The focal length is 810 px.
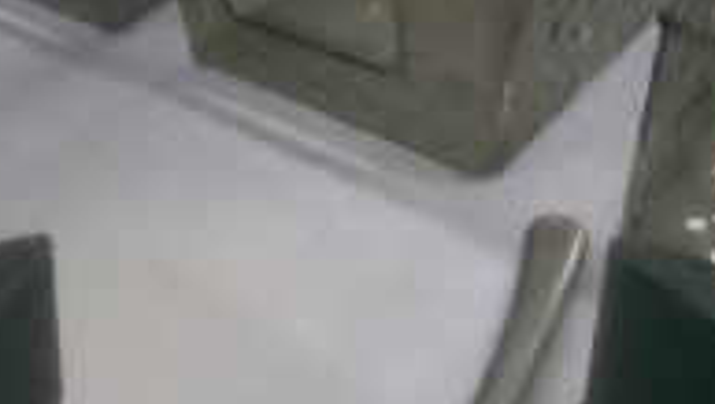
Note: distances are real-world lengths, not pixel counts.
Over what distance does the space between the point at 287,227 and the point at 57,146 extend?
0.11 meters

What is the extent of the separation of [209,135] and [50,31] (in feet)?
0.42

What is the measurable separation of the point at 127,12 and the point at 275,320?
0.20m

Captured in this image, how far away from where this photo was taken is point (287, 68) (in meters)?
0.31

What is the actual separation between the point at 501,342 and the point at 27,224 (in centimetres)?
16.9

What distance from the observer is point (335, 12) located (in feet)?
0.96

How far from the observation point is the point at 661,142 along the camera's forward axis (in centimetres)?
22.5

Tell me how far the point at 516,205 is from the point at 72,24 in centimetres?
23.8

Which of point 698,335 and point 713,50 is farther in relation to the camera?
point 713,50

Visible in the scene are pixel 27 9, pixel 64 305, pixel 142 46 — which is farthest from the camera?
pixel 27 9

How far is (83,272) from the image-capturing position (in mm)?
258

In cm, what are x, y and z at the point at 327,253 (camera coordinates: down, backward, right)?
(1.7, -26.0, -1.0)

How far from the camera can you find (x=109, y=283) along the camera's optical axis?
0.26 metres

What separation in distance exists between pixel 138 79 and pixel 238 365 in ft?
0.54

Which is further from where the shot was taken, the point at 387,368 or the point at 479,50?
the point at 479,50

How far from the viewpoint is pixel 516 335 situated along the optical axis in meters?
0.23

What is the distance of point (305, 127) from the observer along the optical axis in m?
0.31

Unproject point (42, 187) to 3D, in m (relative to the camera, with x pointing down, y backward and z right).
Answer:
(-0.006, -0.293, -0.120)

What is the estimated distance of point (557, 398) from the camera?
0.713ft

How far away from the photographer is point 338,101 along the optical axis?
303mm

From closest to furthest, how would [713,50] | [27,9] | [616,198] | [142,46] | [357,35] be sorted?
[713,50] → [616,198] → [357,35] → [142,46] → [27,9]

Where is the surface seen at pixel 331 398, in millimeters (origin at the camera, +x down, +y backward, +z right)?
(54, -219, -8)

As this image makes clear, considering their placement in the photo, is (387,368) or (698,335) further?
(387,368)
